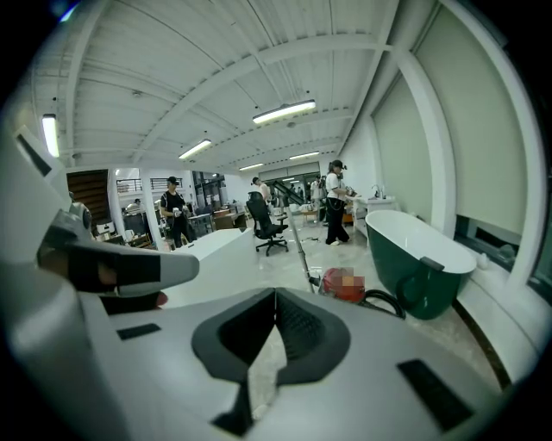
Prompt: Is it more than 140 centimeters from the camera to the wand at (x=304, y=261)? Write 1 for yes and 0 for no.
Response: 0

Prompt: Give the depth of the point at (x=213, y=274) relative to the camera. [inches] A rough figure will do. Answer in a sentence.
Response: Seen from the camera, the point at (x=213, y=274) lies at a depth of 47 inches.

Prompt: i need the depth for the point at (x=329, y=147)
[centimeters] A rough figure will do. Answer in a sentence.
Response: Along the camera's viewing axis, the point at (x=329, y=147) is 449 centimeters out.

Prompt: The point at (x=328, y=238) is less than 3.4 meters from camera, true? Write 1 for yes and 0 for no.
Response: 1

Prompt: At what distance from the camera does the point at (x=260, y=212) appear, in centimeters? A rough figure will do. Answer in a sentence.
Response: The point at (x=260, y=212) sits 217 centimeters from the camera.

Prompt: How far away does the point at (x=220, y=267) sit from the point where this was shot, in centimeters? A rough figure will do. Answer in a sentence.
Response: The z-distance from the camera to the point at (x=220, y=267) is 129 centimeters.

